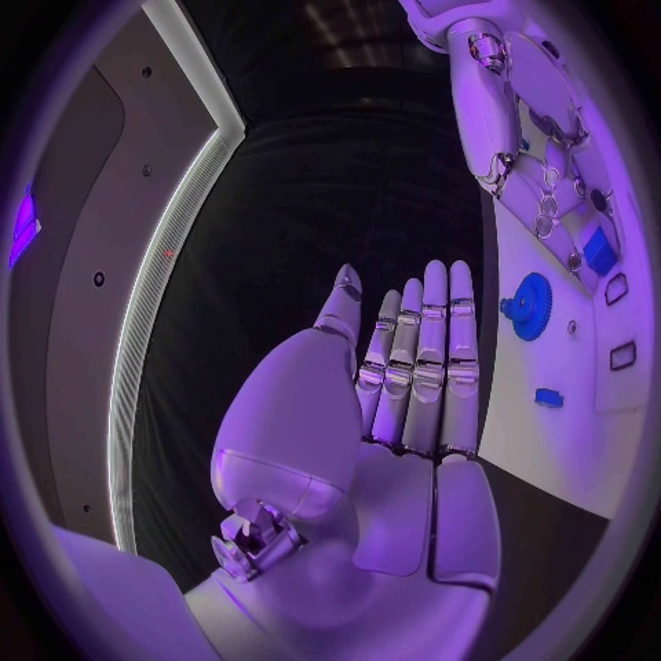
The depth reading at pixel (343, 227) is sixty-eight centimetres.
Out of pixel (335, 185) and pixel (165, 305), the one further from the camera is pixel (165, 305).
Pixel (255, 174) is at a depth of ninety-two centimetres.
